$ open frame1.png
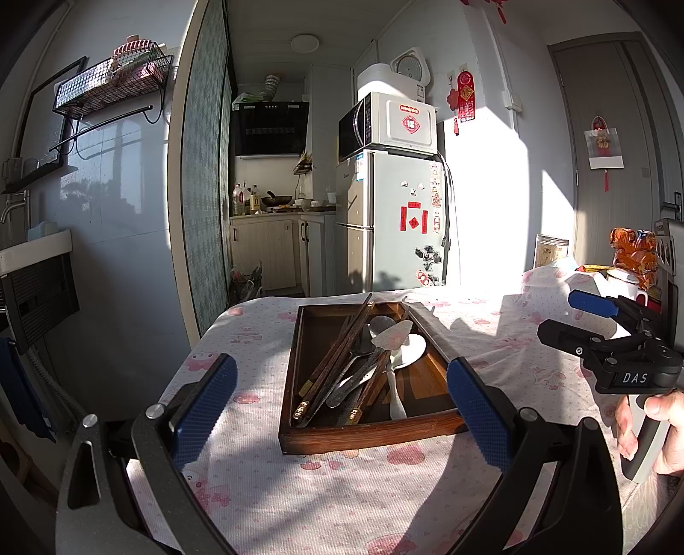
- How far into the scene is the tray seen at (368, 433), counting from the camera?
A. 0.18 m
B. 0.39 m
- A. 0.18 m
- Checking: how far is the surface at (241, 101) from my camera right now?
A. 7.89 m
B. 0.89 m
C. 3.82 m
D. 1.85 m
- D. 1.85 m
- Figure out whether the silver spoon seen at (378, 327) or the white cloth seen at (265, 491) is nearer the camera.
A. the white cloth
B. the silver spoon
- A. the white cloth
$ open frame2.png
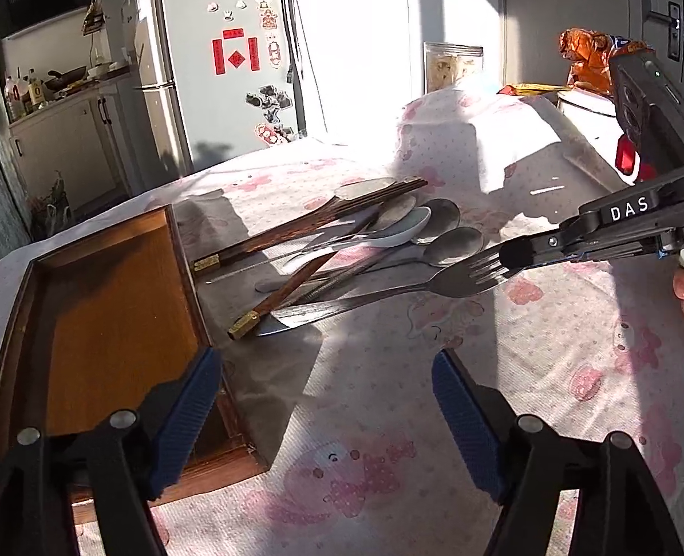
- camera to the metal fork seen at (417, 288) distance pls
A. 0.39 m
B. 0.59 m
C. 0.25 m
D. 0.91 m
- C. 0.25 m
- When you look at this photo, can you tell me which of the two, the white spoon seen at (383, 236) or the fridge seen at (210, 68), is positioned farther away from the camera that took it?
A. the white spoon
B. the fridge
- B. the fridge
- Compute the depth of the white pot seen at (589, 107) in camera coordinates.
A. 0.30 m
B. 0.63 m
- A. 0.30 m
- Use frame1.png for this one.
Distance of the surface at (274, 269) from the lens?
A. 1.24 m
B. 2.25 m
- B. 2.25 m
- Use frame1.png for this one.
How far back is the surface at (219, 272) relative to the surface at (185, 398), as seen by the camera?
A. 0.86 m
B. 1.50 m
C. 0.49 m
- B. 1.50 m
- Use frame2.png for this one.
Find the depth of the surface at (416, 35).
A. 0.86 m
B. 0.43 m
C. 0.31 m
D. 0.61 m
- A. 0.86 m
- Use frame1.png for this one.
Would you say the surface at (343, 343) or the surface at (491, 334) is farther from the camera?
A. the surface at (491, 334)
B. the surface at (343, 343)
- A. the surface at (491, 334)
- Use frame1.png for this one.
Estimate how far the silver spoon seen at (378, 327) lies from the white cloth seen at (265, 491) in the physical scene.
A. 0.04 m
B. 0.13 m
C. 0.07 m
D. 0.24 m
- D. 0.24 m
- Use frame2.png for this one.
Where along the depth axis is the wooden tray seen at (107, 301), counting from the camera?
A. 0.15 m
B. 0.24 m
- B. 0.24 m
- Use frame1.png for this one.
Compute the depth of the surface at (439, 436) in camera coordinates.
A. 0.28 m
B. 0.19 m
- B. 0.19 m
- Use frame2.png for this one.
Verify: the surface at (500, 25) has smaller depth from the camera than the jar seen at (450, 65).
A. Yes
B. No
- B. No
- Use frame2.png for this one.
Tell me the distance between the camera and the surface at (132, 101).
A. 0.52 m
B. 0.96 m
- B. 0.96 m
